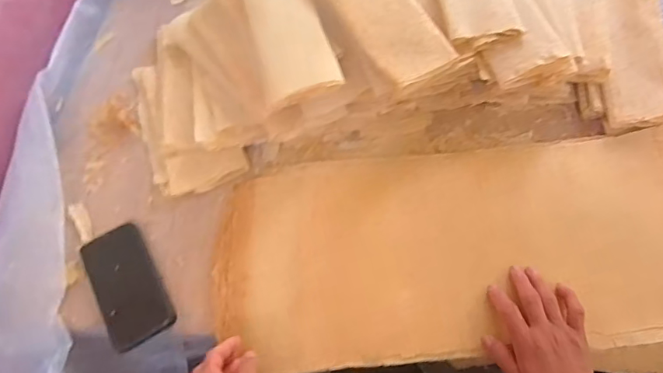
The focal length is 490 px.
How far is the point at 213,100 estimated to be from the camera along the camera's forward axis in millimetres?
764

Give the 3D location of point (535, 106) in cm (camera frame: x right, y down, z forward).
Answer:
(31.5, -12.3, 71.5)

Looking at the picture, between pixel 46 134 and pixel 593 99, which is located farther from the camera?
pixel 46 134

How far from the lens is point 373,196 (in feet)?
2.113

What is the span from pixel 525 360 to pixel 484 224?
7.04 inches

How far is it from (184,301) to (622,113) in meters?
0.649

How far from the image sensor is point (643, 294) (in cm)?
54.6

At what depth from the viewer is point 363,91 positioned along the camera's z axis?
69.1 cm

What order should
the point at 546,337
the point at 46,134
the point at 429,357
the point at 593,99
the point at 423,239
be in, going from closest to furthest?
the point at 546,337 → the point at 429,357 → the point at 423,239 → the point at 593,99 → the point at 46,134

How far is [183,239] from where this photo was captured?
699 millimetres

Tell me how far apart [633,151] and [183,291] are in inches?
25.09

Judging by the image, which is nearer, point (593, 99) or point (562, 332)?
point (562, 332)

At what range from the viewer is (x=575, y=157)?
651 mm

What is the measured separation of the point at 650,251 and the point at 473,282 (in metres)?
0.234

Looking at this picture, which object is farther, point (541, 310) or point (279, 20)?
point (279, 20)

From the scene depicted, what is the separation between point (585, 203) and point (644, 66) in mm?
250

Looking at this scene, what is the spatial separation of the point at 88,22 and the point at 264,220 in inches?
19.93

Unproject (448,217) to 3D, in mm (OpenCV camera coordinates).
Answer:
(153, 41, 617)

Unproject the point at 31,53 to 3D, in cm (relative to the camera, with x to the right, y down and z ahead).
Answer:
(-46.5, -20.9, 85.1)

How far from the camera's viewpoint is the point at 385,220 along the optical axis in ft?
2.061

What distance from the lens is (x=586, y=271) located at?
0.572 meters

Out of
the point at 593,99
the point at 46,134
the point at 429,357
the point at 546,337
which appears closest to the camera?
the point at 546,337

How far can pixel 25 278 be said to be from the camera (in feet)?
2.260
